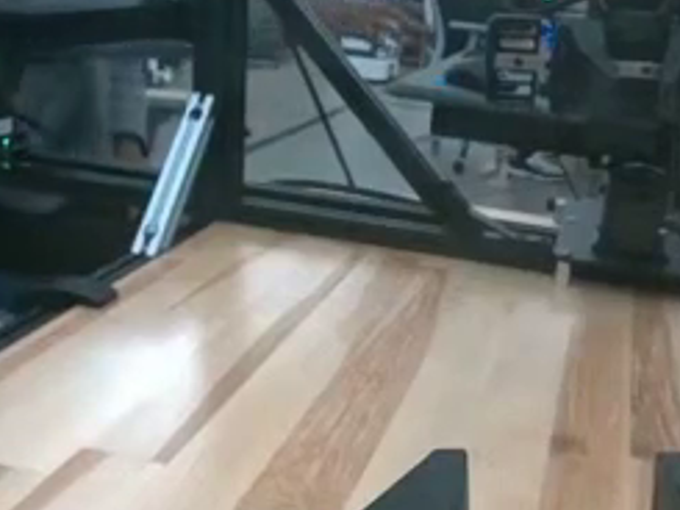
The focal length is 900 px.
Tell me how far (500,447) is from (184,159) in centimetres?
39.9

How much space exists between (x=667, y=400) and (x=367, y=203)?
0.370 m

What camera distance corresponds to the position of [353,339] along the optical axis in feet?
1.947

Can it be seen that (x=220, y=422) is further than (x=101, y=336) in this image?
No

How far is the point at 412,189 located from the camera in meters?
0.839

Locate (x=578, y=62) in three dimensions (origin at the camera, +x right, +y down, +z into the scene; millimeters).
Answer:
(151, -122, 565)

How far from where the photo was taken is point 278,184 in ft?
2.829

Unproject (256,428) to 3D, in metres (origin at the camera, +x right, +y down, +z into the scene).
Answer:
(-0.042, 0.091, 0.477)

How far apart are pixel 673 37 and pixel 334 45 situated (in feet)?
0.947

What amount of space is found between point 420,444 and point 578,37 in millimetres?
277

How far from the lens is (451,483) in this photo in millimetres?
93

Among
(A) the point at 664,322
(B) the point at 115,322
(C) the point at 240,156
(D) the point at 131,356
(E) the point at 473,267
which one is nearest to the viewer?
(D) the point at 131,356

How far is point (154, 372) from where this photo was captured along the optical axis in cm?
53.1

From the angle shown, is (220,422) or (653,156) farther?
(653,156)

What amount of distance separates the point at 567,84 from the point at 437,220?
23.9cm

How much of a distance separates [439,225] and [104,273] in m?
0.281

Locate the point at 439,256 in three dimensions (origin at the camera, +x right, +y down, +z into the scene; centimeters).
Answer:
(8.6, 0.1, 76.1)

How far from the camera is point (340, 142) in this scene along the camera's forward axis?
0.893 m

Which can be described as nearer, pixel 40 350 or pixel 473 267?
pixel 40 350

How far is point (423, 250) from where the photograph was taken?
0.772 meters

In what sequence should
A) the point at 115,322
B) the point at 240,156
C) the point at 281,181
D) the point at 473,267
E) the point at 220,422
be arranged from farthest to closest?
the point at 281,181, the point at 240,156, the point at 473,267, the point at 115,322, the point at 220,422

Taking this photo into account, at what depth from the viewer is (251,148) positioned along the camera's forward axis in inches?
34.28

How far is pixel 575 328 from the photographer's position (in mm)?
631
